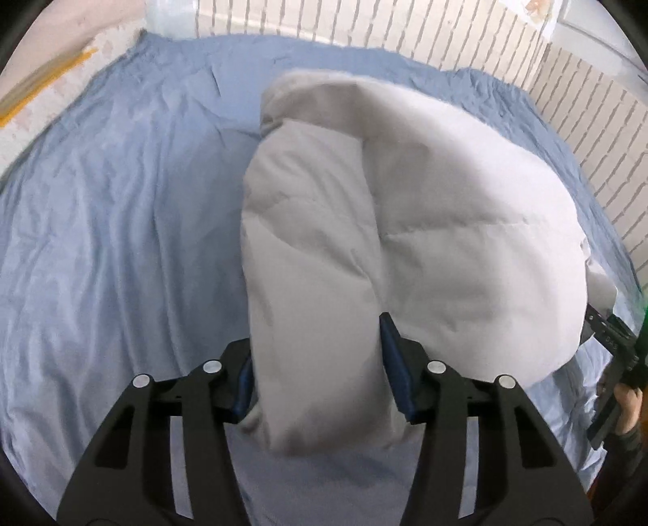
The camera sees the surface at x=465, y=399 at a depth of 56 millimeters.
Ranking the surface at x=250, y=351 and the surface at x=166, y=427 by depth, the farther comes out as the surface at x=250, y=351.
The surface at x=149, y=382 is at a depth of 61 millimeters.
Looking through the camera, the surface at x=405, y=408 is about 65 millimeters away.
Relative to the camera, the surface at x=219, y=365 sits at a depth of 72 millimeters.
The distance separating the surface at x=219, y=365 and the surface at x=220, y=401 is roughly 14 millimeters.
